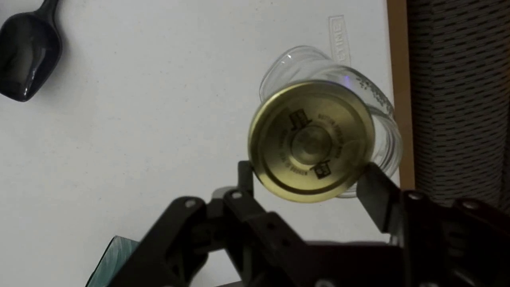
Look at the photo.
Input: How wide is the gold lid, so I know how far to open the claw?
Output: Around 0.065 m
Input: What's the camera depth reading for the black spoon?
Output: Around 0.274 m
